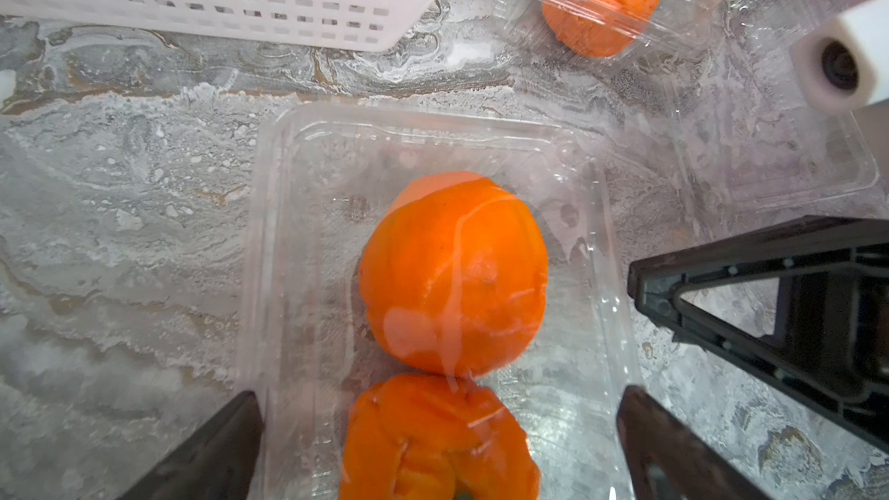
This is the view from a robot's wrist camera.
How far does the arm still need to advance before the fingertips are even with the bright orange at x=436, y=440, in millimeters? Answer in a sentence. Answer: In the gripper's forward direction, the gap from the tips to the bright orange at x=436, y=440 measures 6 mm.
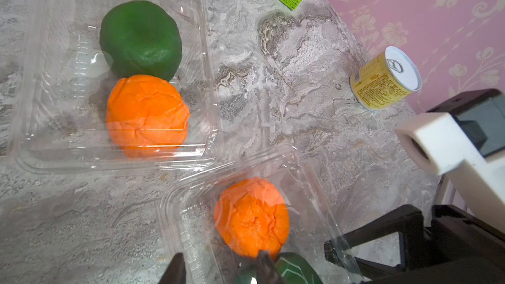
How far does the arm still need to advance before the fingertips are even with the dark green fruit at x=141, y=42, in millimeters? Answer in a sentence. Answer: In the gripper's forward direction, the gap from the tips to the dark green fruit at x=141, y=42 measures 136 mm.
